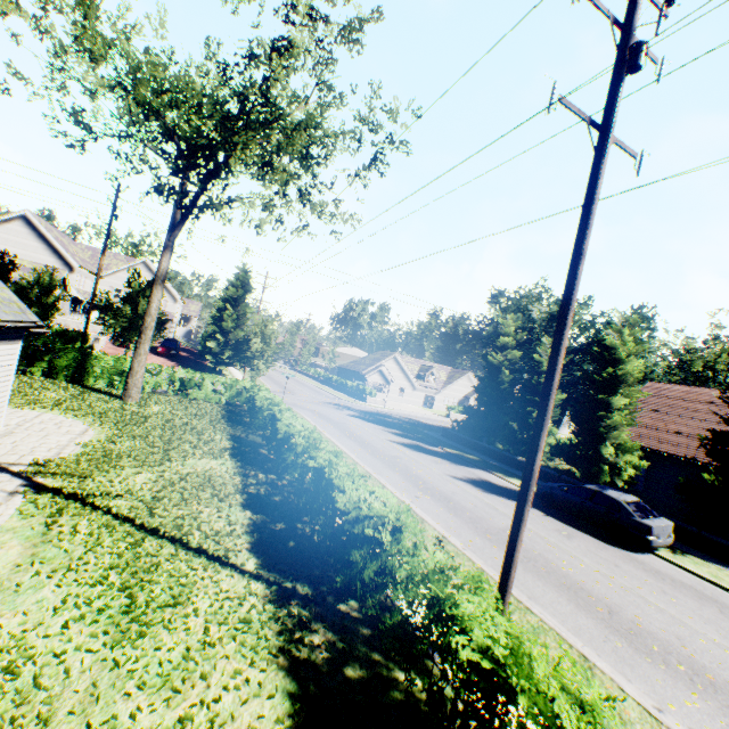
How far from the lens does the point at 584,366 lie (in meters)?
32.7

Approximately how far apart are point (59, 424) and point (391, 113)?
21.9 metres

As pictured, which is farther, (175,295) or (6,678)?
(175,295)

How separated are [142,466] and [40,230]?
4447 centimetres

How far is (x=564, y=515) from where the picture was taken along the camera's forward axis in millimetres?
15828

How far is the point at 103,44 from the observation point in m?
17.5

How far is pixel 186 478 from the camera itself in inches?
410

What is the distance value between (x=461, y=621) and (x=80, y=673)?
4.61 meters

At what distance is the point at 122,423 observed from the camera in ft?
47.5

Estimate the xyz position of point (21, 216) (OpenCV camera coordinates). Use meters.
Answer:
(-36.75, -15.78, 39.00)

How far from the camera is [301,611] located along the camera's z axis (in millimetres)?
6254

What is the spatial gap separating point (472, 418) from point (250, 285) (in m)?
26.4

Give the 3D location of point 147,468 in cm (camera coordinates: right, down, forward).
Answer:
(-632, 304, 1062)

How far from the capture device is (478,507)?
14.2 m

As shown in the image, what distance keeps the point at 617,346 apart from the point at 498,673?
2110 centimetres

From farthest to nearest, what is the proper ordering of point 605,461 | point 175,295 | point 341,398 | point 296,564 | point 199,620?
point 175,295 → point 341,398 → point 605,461 → point 296,564 → point 199,620

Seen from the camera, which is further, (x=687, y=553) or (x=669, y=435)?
(x=669, y=435)

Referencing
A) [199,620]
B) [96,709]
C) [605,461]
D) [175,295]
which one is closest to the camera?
[96,709]

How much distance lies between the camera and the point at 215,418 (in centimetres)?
1859

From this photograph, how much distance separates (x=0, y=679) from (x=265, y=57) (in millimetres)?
21542

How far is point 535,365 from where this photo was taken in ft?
81.8

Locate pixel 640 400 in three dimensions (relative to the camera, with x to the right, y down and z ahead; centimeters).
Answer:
(1851, 240, 2442)
